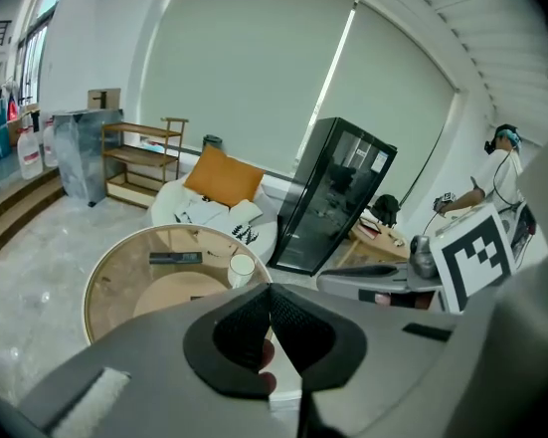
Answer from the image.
measured depth of the cup @ x=240, y=270 - 40.0 centimetres
measured depth of the spot at x=204, y=278 - 64.6 centimetres
measured depth of the orange cushion @ x=224, y=178 - 105.0 centimetres
